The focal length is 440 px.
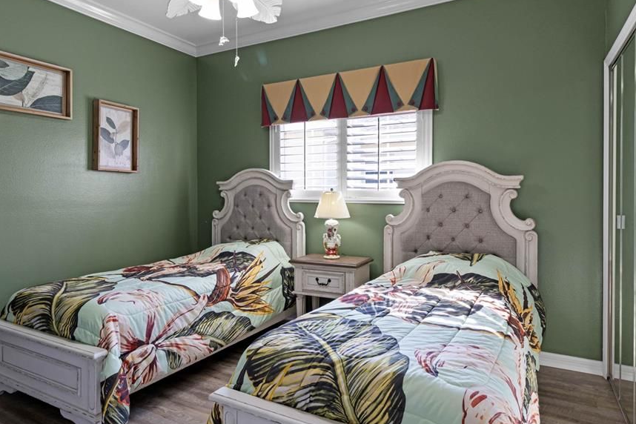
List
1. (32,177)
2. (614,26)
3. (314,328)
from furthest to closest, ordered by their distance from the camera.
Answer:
1. (32,177)
2. (614,26)
3. (314,328)

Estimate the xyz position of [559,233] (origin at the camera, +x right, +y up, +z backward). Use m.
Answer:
(1.66, -0.14, -3.05)

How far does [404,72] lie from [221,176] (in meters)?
2.11

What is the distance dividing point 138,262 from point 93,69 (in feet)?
5.78

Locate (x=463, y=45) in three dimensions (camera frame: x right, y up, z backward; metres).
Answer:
(1.11, 1.27, -3.32)

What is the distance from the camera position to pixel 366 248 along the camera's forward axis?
12.4 feet

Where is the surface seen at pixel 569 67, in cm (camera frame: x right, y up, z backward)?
(172, 99, -298)

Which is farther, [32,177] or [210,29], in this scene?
[210,29]

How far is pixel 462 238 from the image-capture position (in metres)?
3.23

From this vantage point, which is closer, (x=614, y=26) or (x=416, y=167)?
(x=614, y=26)

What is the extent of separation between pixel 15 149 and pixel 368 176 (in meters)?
2.70

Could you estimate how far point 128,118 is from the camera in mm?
3872

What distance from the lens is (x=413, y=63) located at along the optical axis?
3.45 metres

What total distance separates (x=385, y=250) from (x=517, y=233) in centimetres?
98

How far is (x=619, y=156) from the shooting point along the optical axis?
255 centimetres

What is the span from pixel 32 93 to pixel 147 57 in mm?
1226

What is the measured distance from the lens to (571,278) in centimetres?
303

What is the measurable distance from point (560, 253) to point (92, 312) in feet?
9.78

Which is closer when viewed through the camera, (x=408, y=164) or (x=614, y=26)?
(x=614, y=26)

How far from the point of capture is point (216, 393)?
1755 mm

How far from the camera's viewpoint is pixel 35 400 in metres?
2.60

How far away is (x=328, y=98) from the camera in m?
3.83

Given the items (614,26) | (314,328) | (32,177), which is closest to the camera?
(314,328)
